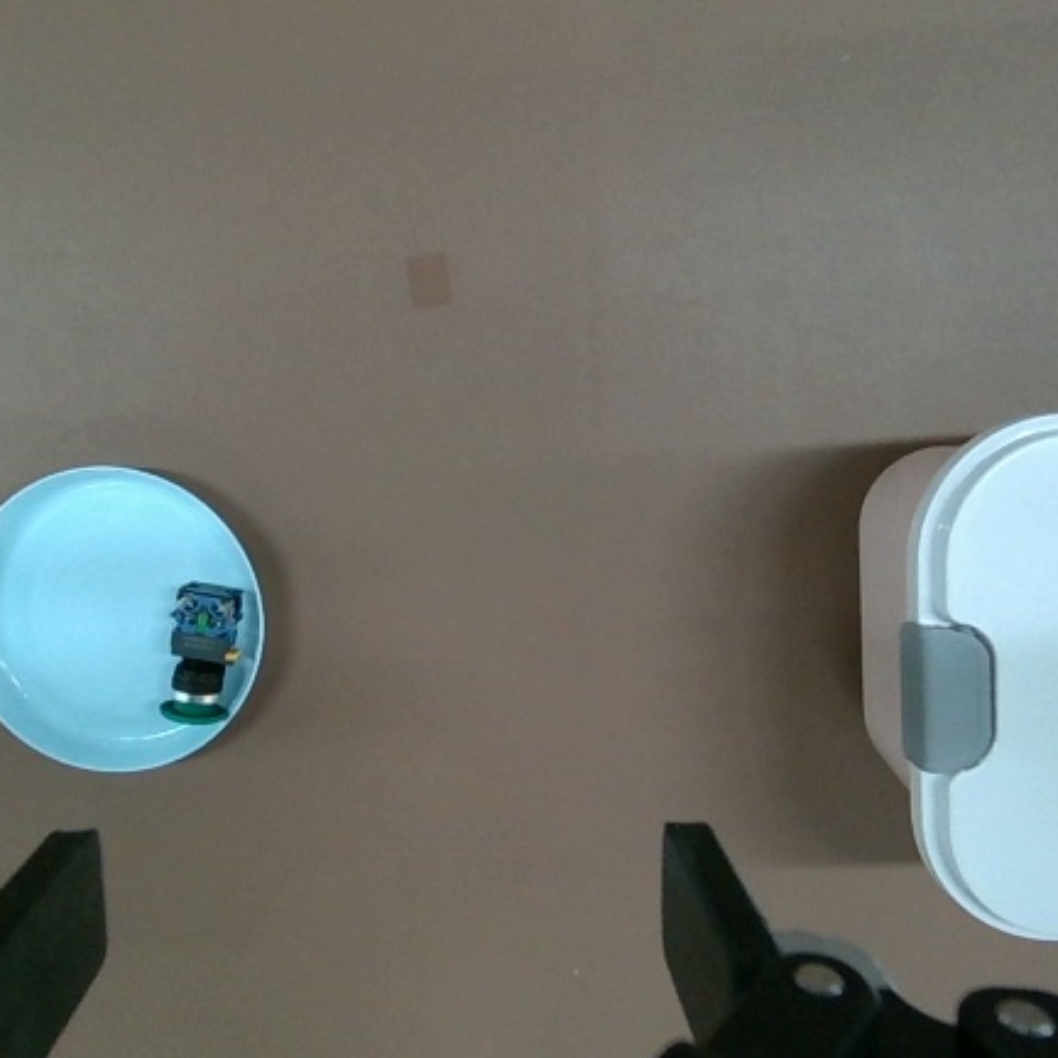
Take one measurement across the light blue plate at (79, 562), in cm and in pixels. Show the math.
True size ≈ 18.1 cm
Opposite edges: (110, 468), (110, 770)
Apparent size = 770 − 468 = 302 px
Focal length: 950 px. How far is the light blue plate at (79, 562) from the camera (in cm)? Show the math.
Distance = focal length × true size / apparent size = 950 × 18.1 / 302 = 56.9 cm
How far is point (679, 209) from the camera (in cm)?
53.8
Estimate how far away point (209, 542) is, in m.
0.561
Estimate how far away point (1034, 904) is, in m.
0.411
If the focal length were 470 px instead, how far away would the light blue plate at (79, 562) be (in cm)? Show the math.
Distance = focal length × true size / apparent size = 470 × 18.1 / 302 = 28.2 cm
